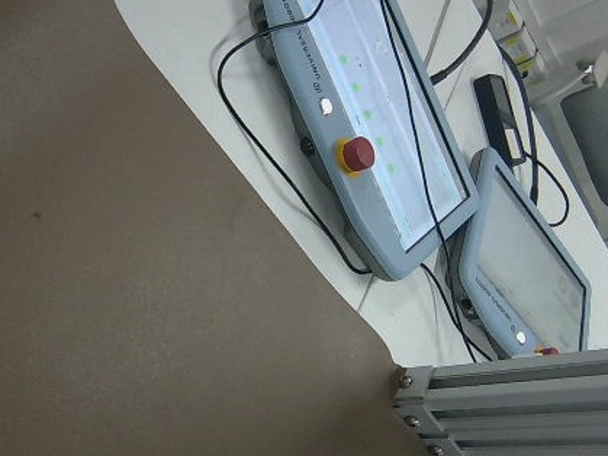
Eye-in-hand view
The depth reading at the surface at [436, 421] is 43.2 centimeters.
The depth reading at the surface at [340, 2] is 66.6 centimeters.
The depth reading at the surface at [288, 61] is 58.6 centimeters.
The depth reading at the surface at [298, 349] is 39.2 centimeters.
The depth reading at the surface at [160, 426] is 30.9 centimeters.
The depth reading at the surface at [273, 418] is 36.5 centimeters.
